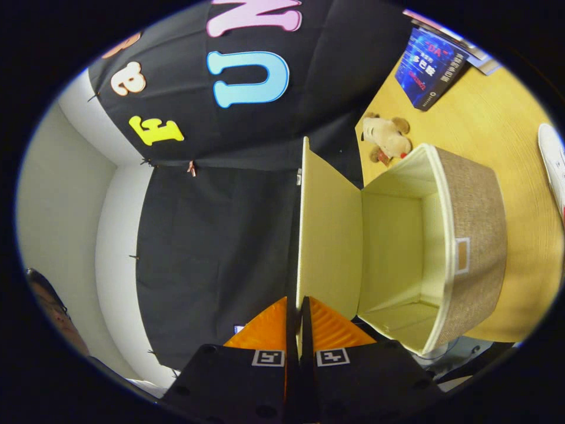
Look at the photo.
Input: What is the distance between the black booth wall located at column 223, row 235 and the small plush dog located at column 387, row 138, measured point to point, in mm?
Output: around 954mm
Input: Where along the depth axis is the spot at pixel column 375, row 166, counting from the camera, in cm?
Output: around 62.4cm
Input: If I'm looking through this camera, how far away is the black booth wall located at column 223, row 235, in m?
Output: around 1.056m
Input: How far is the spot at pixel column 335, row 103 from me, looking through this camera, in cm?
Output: around 68.8cm
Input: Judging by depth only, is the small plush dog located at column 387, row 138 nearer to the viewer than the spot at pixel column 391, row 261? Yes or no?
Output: no
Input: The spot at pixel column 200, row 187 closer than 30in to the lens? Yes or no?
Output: no
